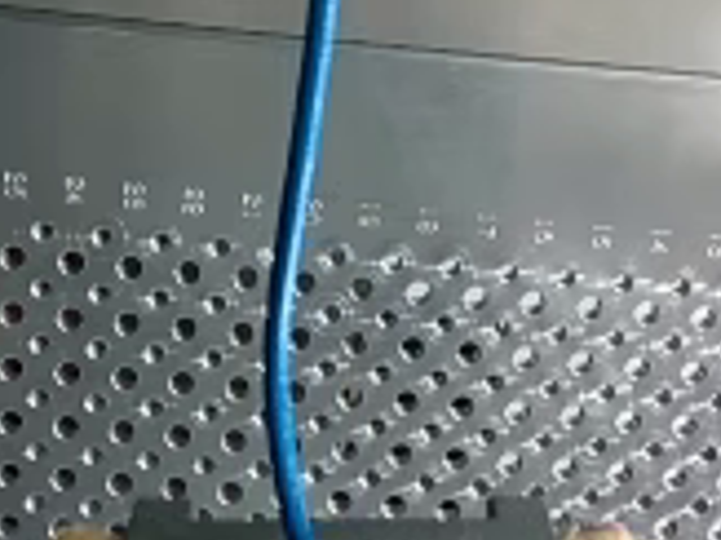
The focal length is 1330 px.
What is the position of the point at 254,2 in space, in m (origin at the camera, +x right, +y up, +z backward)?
(-0.035, 0.087, -0.442)

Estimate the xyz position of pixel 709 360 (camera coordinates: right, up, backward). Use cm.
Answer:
(12.4, -3.2, -47.6)

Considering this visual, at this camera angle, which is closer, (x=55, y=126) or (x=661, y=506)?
(x=55, y=126)

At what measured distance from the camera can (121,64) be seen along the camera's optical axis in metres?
0.445

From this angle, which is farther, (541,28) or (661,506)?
(661,506)

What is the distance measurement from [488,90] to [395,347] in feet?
0.308

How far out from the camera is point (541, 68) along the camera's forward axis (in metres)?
0.451

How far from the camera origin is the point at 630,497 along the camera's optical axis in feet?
1.597

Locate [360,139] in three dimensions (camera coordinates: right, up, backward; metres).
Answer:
(0.000, 0.044, -0.453)

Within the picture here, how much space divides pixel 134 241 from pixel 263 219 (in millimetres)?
45

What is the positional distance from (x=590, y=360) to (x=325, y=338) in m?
0.095

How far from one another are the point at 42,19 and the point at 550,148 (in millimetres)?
174

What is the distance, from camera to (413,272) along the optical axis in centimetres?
46.4

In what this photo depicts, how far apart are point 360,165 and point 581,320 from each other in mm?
96

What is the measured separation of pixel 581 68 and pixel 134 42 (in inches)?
5.82

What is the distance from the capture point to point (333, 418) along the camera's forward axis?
0.476 m

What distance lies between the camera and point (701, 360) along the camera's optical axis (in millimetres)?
476

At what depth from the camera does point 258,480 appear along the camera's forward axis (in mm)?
479

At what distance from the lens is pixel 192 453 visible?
476 mm

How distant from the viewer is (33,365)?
0.465 metres
